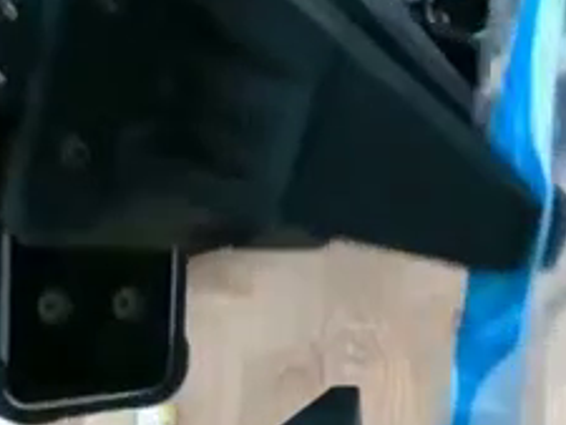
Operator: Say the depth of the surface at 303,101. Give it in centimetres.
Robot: 12.5
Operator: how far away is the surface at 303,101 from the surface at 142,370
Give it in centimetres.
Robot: 9.1
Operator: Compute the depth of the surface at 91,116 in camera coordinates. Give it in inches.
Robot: 5.4
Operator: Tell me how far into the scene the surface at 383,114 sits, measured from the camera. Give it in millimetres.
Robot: 118
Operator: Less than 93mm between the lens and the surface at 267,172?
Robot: No.
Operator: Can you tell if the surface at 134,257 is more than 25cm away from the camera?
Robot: No.
